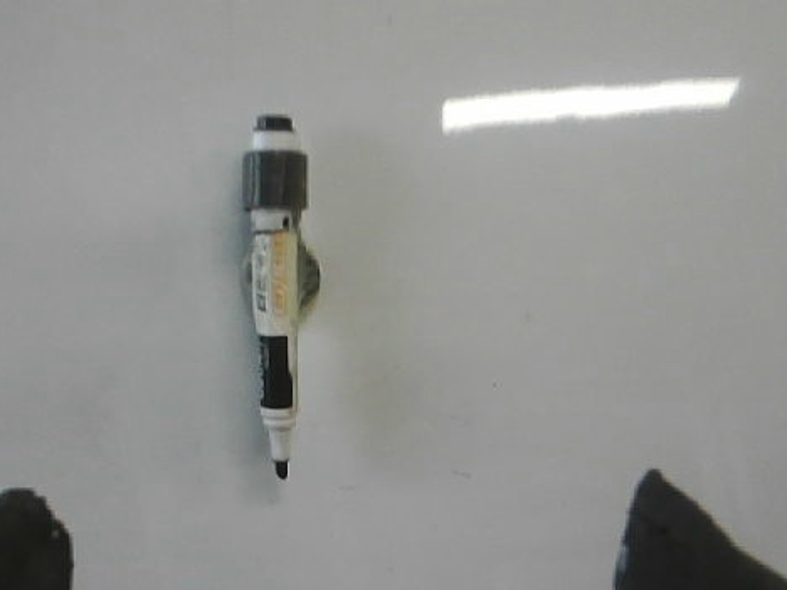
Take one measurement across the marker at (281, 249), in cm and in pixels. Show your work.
Actual span ≈ 10.6 cm
Edge pixels: (269, 114), (297, 421)
Apparent span = √((297 − 269)² + (421 − 114)²) = 308 px
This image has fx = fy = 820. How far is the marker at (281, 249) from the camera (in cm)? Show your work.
Distance from the camera = focal length × actual span / apparent span = 820 × 10.6 / 308 = 28.2 cm
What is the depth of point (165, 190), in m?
0.324
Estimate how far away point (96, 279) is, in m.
0.332
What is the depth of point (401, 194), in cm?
32.1
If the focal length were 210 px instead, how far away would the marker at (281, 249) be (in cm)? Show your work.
Distance from the camera = focal length × actual span / apparent span = 210 × 10.6 / 308 = 7.2 cm
